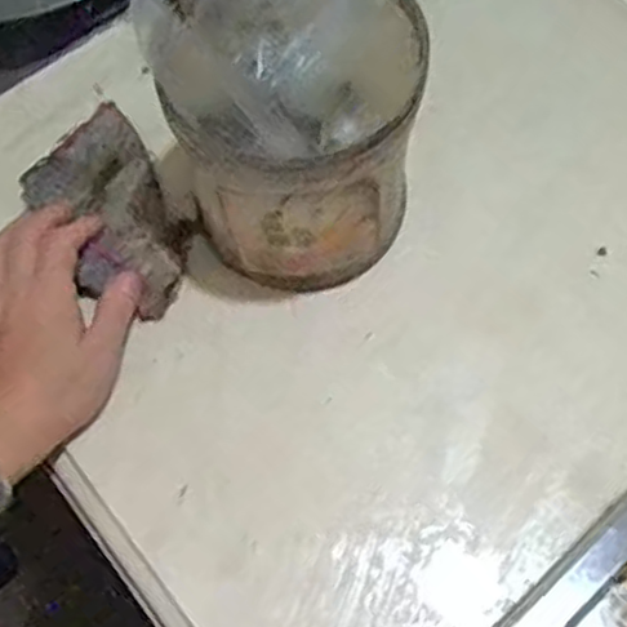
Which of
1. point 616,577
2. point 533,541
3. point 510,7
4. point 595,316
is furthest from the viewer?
point 510,7

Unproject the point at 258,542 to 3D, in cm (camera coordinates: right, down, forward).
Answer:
(-2.9, 12.4, 48.4)

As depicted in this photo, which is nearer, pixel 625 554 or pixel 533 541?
pixel 625 554

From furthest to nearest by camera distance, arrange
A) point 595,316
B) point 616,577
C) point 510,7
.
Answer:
point 510,7 > point 595,316 > point 616,577

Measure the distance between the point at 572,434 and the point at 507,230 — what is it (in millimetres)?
130

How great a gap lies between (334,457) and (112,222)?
195 mm

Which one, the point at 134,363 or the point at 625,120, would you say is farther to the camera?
the point at 625,120

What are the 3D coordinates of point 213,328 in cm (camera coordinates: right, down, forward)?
(-5.9, 0.8, 52.4)

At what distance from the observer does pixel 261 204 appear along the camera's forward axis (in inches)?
17.73

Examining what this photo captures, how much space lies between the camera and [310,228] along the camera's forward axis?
0.46m

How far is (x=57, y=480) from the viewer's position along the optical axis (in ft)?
1.60

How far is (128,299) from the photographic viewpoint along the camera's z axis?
20.19 inches

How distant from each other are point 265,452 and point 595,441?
0.613ft

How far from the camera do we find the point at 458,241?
0.54m

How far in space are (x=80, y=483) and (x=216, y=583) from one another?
93 millimetres

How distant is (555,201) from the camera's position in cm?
55.0

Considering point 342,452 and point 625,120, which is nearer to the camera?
point 342,452

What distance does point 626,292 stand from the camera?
0.53 metres

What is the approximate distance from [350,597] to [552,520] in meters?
0.12

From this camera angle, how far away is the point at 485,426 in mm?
501

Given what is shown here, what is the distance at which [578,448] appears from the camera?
0.49m

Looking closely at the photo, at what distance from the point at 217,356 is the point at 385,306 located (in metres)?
0.10

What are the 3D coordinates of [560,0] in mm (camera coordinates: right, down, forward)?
(179, -227, 623)
